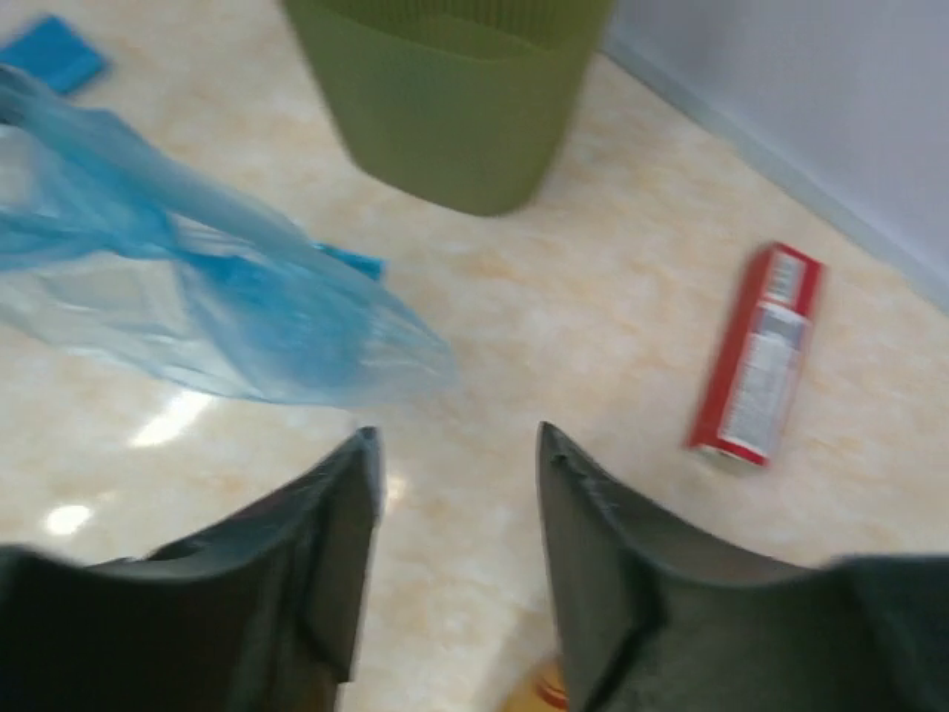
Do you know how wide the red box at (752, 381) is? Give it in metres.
It's about 0.060 metres across.
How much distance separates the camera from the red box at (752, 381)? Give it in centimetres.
I'd estimate 43.3 centimetres.
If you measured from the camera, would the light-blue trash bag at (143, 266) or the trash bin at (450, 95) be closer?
Pretty sure it's the light-blue trash bag.
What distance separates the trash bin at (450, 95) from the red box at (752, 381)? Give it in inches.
I'd say 11.7 inches.
